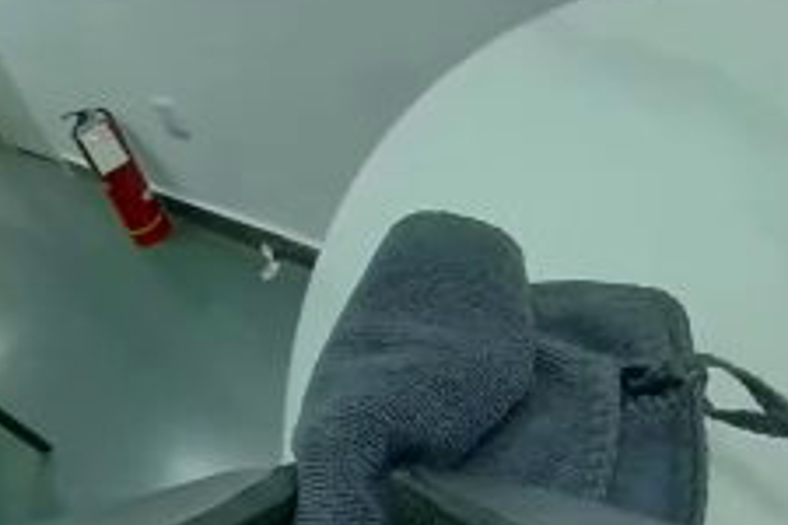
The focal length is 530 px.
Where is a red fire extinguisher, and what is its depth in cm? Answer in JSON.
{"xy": [99, 138], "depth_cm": 144.7}
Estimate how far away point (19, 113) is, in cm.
230.6
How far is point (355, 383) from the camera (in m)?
0.114
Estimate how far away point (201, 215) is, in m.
1.575
